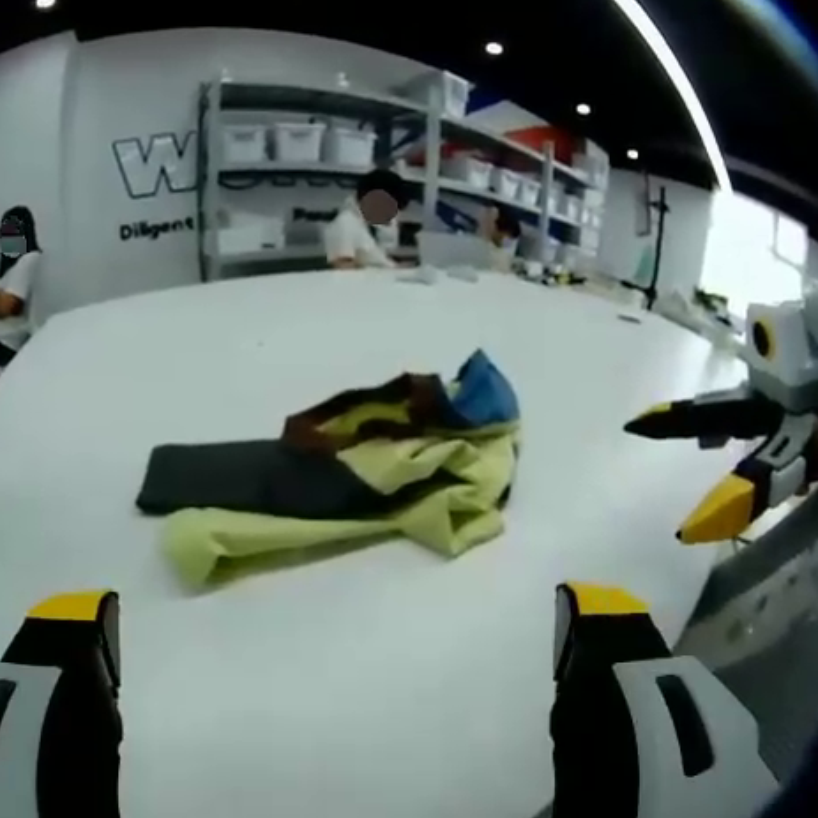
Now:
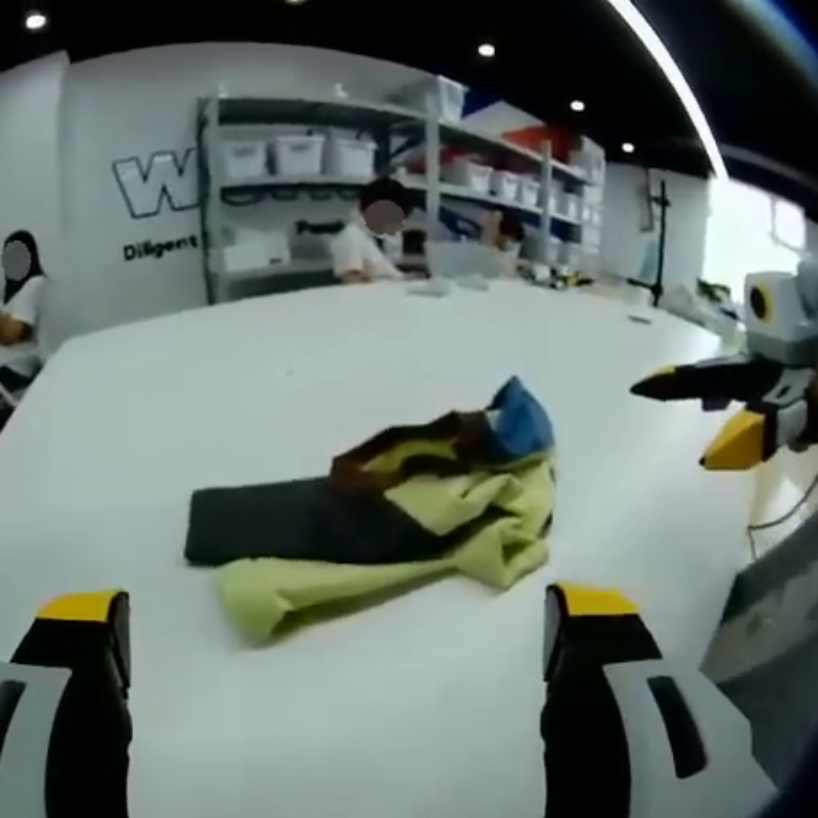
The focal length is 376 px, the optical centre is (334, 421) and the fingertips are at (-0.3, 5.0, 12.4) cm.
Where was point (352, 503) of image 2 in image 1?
[304, 462]
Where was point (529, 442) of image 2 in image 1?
[488, 412]
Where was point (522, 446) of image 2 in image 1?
[480, 414]
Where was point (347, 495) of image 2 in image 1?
[299, 454]
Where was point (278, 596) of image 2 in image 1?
[213, 541]
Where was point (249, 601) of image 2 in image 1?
[190, 547]
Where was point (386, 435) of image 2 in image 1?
[341, 398]
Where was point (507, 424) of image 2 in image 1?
[466, 392]
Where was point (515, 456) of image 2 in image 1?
[472, 424]
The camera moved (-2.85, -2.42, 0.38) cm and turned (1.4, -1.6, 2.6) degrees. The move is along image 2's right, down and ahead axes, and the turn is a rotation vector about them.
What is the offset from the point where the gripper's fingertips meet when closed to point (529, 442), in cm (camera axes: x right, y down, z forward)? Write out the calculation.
In image 1: (488, 412)
Lens distortion: too large to triangulate
Estimated depth ≈ 28.6 cm
Right of the camera ≈ 16.4 cm
Down from the camera ≈ 1.8 cm
Offset = (right, down, depth) - fingertips = (16.4, 1.8, 28.6) - (-0.3, 5.0, 12.4) = (16.7, -3.2, 16.2) cm
If I closed now, would that point be between the fingertips? no
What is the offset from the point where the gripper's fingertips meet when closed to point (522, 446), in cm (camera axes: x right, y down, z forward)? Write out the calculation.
In image 1: (480, 414)
Lens distortion: too large to triangulate
Estimated depth ≈ 28.1 cm
Right of the camera ≈ 15.4 cm
Down from the camera ≈ 2.0 cm
Offset = (right, down, depth) - fingertips = (15.4, 2.0, 28.1) - (-0.3, 5.0, 12.4) = (15.7, -3.0, 15.7) cm
If I closed now, would that point be between the fingertips? no
